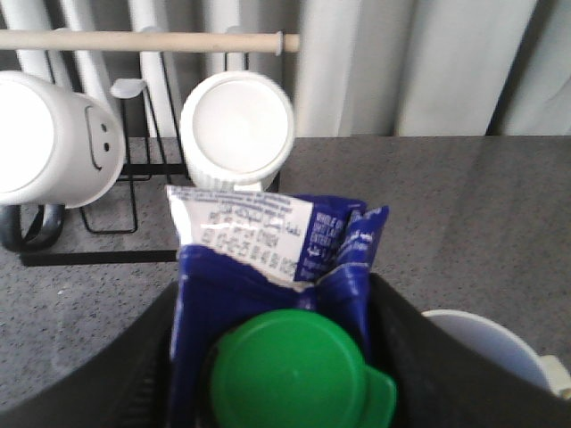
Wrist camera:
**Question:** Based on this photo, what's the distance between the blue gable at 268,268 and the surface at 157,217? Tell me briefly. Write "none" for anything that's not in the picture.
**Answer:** I'd say 34.7 centimeters.

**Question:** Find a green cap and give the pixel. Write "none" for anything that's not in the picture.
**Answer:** 290,369

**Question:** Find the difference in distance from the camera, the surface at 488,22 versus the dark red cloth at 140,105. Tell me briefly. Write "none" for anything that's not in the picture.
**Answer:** none

